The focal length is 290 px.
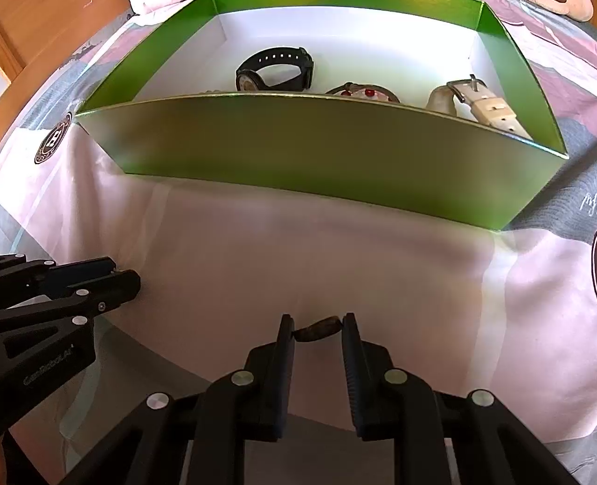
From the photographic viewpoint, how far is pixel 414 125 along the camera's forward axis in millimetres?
97

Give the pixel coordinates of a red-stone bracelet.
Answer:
(364,92)

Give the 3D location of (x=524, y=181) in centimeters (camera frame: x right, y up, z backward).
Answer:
(10.1, 2.9, -9.8)

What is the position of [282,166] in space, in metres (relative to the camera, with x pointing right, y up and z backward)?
(-0.008, 0.040, -0.146)

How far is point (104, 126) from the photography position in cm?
14.3

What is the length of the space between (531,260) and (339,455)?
14.9 centimetres

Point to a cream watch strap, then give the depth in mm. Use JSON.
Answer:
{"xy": [483, 104], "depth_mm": 104}

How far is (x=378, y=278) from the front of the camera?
13.9 centimetres

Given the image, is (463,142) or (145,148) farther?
(145,148)

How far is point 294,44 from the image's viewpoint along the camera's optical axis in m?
0.24

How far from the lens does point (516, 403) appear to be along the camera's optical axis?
100 mm

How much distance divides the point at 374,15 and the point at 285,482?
0.36 m

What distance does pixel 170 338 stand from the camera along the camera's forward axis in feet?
0.46

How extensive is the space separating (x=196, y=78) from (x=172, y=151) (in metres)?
0.14

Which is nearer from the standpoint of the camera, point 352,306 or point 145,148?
point 352,306

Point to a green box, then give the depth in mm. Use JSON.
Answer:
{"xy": [324, 151], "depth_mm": 127}

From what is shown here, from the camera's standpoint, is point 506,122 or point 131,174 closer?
point 506,122

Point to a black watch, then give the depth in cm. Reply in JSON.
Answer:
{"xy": [275, 70], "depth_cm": 22.4}

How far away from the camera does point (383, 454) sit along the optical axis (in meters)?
0.10

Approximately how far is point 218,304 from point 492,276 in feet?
0.49

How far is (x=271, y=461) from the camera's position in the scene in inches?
4.31
